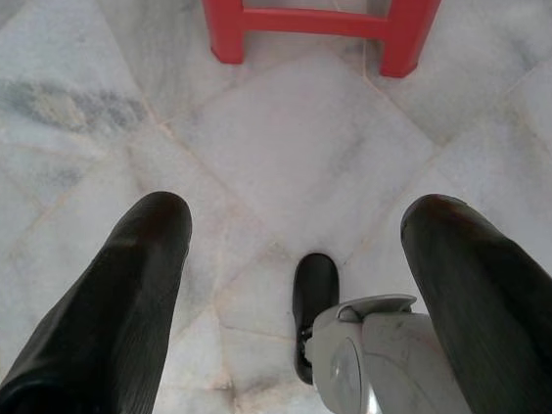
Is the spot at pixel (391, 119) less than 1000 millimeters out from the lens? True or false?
True.
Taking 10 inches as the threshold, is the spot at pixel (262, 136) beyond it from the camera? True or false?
True.
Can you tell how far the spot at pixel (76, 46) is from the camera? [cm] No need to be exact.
69 centimeters.
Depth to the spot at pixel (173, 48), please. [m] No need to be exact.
0.68 meters.
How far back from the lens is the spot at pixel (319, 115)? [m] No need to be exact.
0.65 meters.
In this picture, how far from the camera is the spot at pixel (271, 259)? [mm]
638 millimeters.
